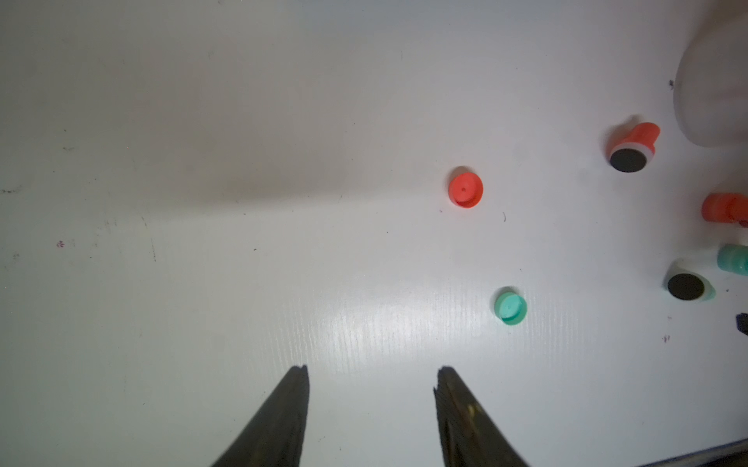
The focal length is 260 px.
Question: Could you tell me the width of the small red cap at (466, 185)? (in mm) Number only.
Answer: 28

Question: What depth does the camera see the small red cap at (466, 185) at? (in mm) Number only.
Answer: 210

